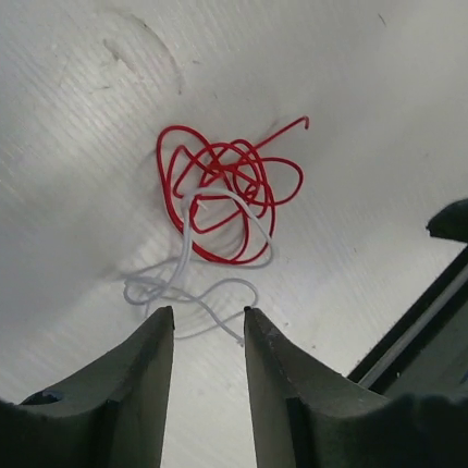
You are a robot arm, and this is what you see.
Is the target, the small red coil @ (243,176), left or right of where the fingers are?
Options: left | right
right
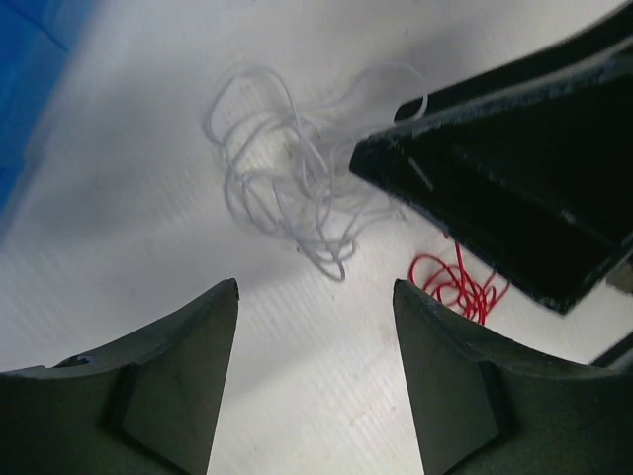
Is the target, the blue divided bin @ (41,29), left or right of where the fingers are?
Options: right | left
left
